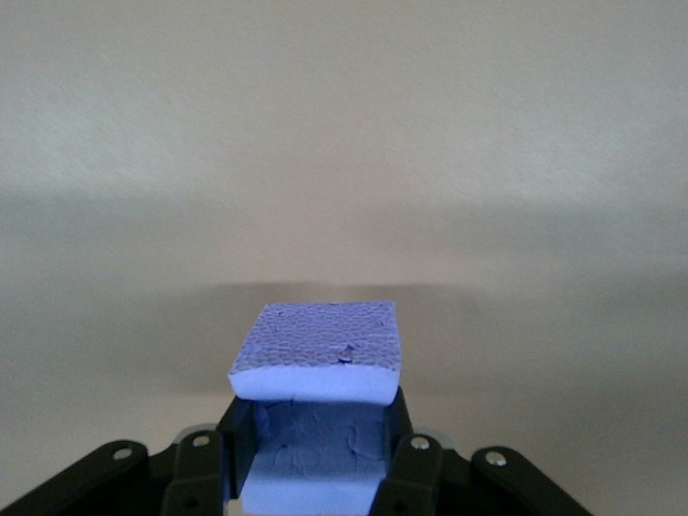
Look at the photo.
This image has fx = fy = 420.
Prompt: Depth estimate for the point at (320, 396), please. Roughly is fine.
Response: Maybe 6in.

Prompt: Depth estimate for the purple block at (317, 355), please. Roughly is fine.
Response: Maybe 6in.

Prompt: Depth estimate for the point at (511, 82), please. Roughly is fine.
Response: Maybe 10in.

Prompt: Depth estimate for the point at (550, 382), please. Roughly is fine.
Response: Maybe 11in.

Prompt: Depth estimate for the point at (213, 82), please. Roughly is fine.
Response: Maybe 9in.

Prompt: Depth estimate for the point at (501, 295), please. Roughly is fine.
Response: Maybe 11in.

